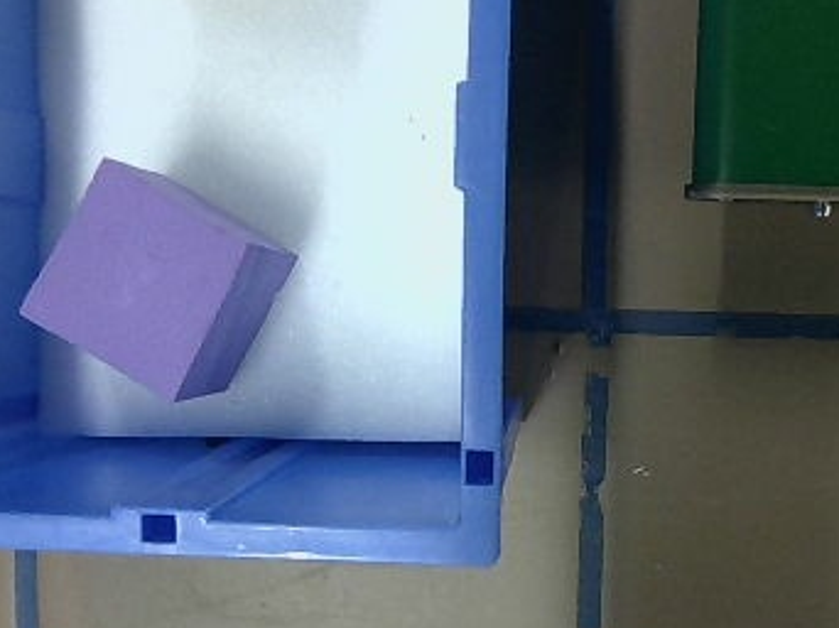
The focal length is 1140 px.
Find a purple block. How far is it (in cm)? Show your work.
Pixel: (153, 278)
Edges: (65, 232), (254, 337)
Size in the image = sqrt((254 - 65)**2 + (337 - 232)**2) = 216 px
Physical size ~ 7.4 cm
Distance from the camera = focal length * physical size / size in the image = 1140 * 7.4 / 216 = 39.1 cm
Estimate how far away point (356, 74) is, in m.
0.420
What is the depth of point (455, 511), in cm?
35.2
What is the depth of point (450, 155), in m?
0.421
